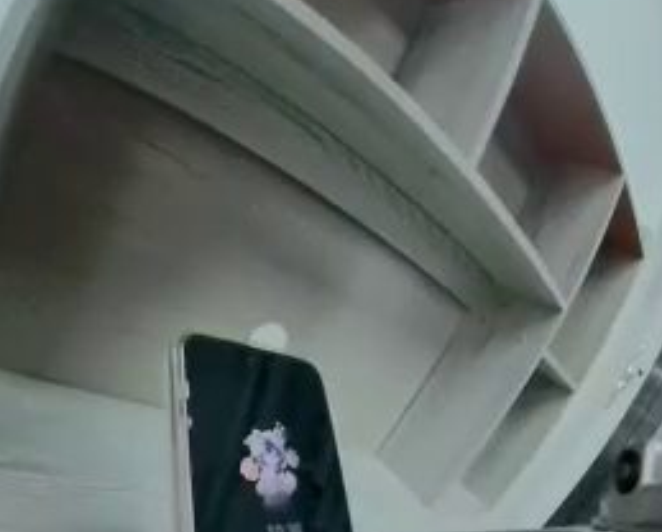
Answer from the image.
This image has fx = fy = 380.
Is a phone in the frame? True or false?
True
